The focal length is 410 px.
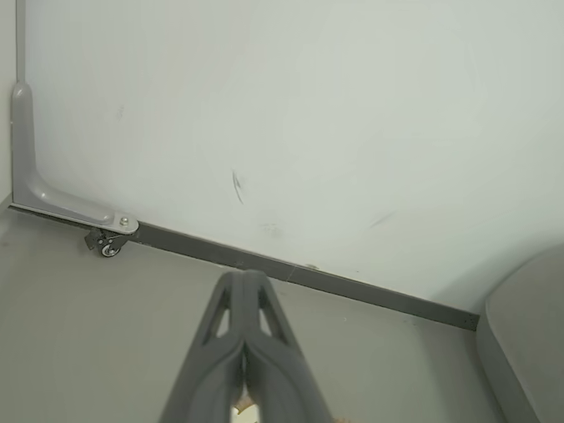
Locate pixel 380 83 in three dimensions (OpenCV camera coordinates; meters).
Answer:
(0.138, -0.180, 0.589)

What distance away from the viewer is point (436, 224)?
732 mm

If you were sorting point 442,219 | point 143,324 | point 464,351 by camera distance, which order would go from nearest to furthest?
point 143,324 < point 442,219 < point 464,351

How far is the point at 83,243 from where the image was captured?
68.6 cm

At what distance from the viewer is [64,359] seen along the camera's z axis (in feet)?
1.690

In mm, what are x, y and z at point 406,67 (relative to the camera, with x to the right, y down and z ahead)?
(170, -197, 578)

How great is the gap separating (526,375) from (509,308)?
119 mm

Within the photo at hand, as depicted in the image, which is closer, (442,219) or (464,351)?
(442,219)

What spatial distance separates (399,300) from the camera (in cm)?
83.5

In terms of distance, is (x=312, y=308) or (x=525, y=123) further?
(x=312, y=308)

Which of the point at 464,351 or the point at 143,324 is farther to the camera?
the point at 464,351

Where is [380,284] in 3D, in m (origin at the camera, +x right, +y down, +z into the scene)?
(0.193, 0.144, 0.818)

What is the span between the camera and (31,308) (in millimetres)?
555

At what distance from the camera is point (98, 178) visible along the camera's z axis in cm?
66.1

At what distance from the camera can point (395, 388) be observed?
691mm

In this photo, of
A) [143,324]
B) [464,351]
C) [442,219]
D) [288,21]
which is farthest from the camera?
[464,351]

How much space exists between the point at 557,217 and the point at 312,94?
479 mm

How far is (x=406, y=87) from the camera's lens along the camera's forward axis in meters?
0.594

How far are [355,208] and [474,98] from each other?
24.0 cm

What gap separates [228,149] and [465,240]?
454 mm

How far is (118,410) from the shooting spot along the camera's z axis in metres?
0.489

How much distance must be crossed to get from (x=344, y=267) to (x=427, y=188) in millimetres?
211

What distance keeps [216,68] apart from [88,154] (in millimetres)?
253
